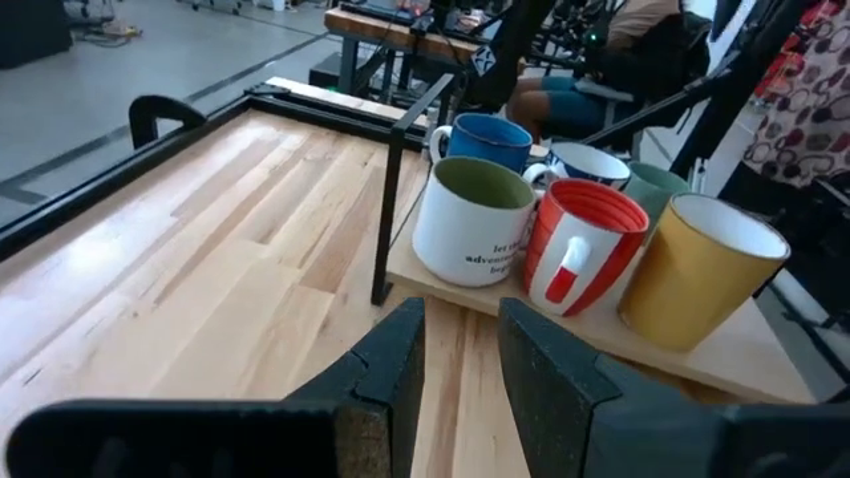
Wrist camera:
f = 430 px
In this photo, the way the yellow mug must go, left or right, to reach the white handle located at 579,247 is left.
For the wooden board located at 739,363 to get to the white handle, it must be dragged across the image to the left.
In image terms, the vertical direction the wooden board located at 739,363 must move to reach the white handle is up.
